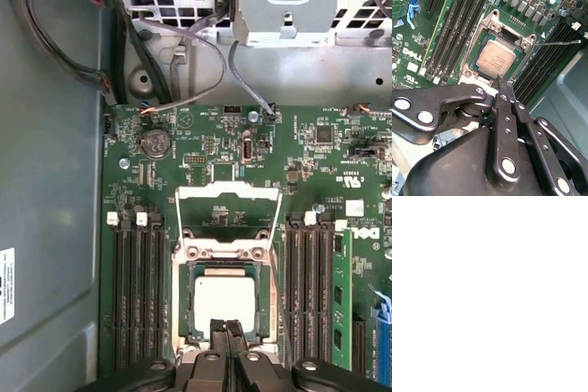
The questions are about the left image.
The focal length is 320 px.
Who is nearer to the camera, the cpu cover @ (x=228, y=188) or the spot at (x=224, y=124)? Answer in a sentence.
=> In the depth comparison of the cpu cover @ (x=228, y=188) and the spot at (x=224, y=124), the closer one is the cpu cover @ (x=228, y=188).
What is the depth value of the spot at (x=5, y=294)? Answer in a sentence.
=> In this image, the depth of the spot at (x=5, y=294) is roughly 14 centimeters.
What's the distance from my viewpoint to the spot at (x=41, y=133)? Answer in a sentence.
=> In this image, the depth of the spot at (x=41, y=133) is roughly 16 centimeters.
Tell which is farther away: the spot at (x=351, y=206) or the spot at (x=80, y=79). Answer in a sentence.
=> Between the spot at (x=351, y=206) and the spot at (x=80, y=79), the object deeper in the scene is the spot at (x=351, y=206).
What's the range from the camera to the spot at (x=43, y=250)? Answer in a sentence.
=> From where the picture was taken, the spot at (x=43, y=250) is about 17 centimeters away.
